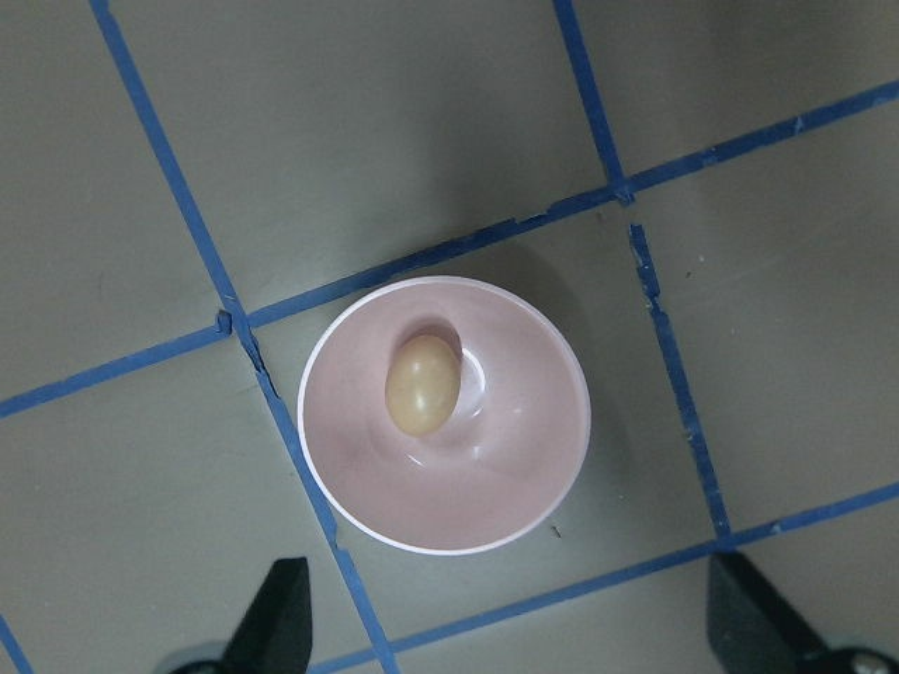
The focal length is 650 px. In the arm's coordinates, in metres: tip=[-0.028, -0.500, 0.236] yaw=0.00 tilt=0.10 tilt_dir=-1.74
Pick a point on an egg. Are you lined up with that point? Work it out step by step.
Egg: at (426, 371)
Spot straight below the gripper: (480, 353)
Gap right in the image: about -0.032 m
Gap up in the image: about -0.004 m
Image right, in the arm's axes = (cos(yaw), sin(yaw)) = (cos(0.00), sin(0.00)) = (1.000, 0.000)
Image up, in the arm's axes = (-sin(yaw), cos(yaw)) = (0.000, 1.000)
Move = gap right * image right + gap up * image up = -0.032 * (1.000, 0.000) + (-0.004) * (0.000, 1.000) = (-0.032, -0.004) m
Goal = tip + move = (-0.028, -0.500) + (-0.032, -0.004) = (-0.060, -0.504) m
Length of the move = sqrt((-0.032)^2 + (-0.004)^2) = 0.032 m
Lined up (within 0.02 m)? 0.032 >= 0.02, so no
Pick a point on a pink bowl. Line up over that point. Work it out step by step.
Pink bowl: at (460, 490)
Spot straight below the gripper: (480, 353)
Gap right in the image: about -0.014 m
Gap up in the image: about -0.075 m
Image right, in the arm's axes = (cos(yaw), sin(yaw)) = (cos(0.00), sin(0.00)) = (1.000, 0.000)
Image up, in the arm's axes = (-sin(yaw), cos(yaw)) = (0.000, 1.000)
Move = gap right * image right + gap up * image up = -0.014 * (1.000, 0.000) + (-0.075) * (0.000, 1.000) = (-0.014, -0.075) m
Goal = tip + move = (-0.028, -0.500) + (-0.014, -0.075) = (-0.042, -0.575) m
Length of the move = sqrt((-0.014)^2 + (-0.075)^2) = 0.076 m
Lined up to begin with (within 0.02 m)? 0.076 >= 0.02, so no
